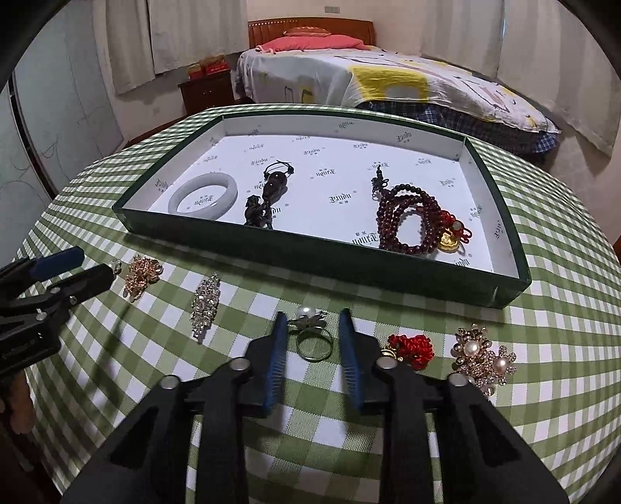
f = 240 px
need distance the green tray located at (311, 242) to the point at (405, 294) -> 6.7 cm
What's the extra depth of the crystal bar brooch located at (206, 302) beyond the pearl cluster brooch located at (483, 359)? -> 3.7 cm
What's the camera depth reading for the green tray located at (311, 242)? -> 11.9 cm
